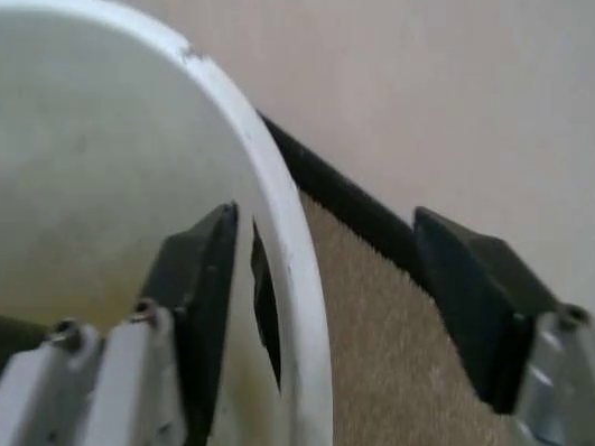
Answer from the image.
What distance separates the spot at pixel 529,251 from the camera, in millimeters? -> Around 302 millimeters.
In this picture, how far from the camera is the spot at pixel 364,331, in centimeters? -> Approximately 39.9 centimeters.
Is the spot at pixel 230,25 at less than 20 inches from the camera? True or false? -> True.
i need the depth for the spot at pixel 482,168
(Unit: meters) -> 0.287 meters from the camera.
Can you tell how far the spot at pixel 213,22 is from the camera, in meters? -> I'd estimate 0.382 meters.
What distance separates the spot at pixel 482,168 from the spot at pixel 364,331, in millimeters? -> About 178 millimeters, straight-line.
